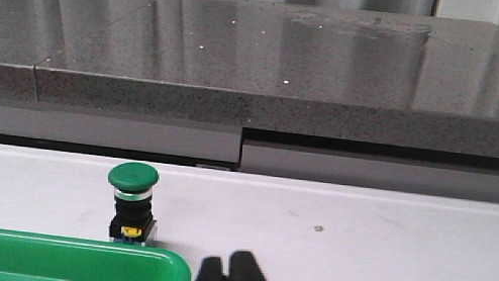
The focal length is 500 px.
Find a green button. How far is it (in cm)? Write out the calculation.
Position in the image: (128, 177)
Endpoints: (108, 176), (158, 176)
Size in pixels = 158 − 108 = 50 px
Real size ≈ 3.7 cm
Depth = focal length × real size / size in pixels = 500 × 3.7 / 50 = 37.0 cm
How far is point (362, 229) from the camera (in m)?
0.47
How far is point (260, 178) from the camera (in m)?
0.55
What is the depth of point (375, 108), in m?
0.50
